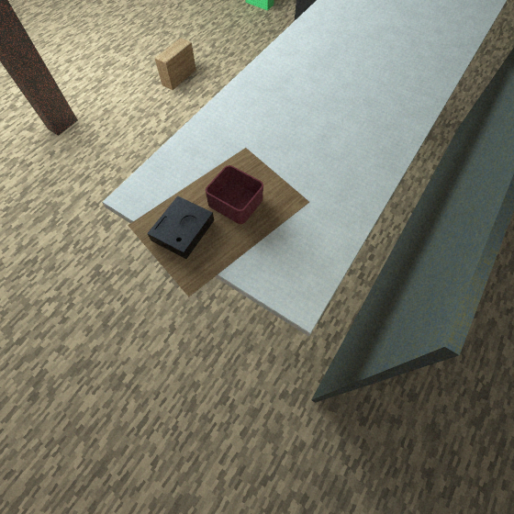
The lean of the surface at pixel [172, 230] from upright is 90 degrees.
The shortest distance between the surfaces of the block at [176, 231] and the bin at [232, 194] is 27 mm.
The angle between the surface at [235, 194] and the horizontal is 0 degrees.
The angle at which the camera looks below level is 63 degrees.
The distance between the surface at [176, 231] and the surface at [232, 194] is 201 mm.
